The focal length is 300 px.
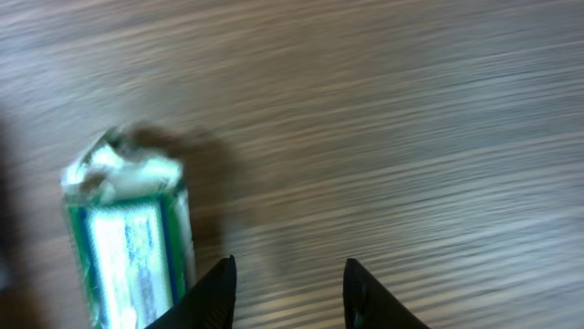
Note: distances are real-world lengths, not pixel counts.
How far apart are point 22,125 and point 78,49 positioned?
0.111 ft

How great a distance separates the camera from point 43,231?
11.1 centimetres

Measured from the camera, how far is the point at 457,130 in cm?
11.0

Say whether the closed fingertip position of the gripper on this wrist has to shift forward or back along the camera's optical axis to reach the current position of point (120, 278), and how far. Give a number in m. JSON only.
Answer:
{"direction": "back", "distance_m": 0.020}

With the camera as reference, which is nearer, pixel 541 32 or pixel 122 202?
pixel 122 202

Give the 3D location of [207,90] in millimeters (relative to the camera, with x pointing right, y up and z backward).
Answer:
(-28, 25, -102)

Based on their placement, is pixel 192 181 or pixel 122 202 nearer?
pixel 122 202

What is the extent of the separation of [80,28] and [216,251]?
9.0 cm

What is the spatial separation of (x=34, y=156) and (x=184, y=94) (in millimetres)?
59

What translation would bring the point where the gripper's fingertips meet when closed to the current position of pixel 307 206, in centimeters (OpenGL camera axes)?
(0.7, 1.8, -1.9)

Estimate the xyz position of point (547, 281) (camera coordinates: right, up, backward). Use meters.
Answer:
(0.112, -0.051, -0.127)

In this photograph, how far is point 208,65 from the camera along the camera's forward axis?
10.0 centimetres

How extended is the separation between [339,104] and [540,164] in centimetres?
8.3

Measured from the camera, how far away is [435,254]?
0.398 ft

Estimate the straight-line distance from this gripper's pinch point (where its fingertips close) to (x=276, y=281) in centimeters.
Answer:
2.9

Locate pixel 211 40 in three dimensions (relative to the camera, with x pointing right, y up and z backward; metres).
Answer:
(-0.026, 0.041, -0.098)

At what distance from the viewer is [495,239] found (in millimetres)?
121

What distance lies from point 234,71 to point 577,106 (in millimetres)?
127

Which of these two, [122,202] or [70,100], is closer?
[122,202]

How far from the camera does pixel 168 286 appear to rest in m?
0.08

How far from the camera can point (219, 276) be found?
78 millimetres

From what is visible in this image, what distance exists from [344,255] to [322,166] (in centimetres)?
3.8

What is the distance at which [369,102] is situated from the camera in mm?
106

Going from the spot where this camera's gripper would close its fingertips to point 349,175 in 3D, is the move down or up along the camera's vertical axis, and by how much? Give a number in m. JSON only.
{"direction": "up", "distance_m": 0.031}

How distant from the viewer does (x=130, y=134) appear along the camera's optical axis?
0.10 m
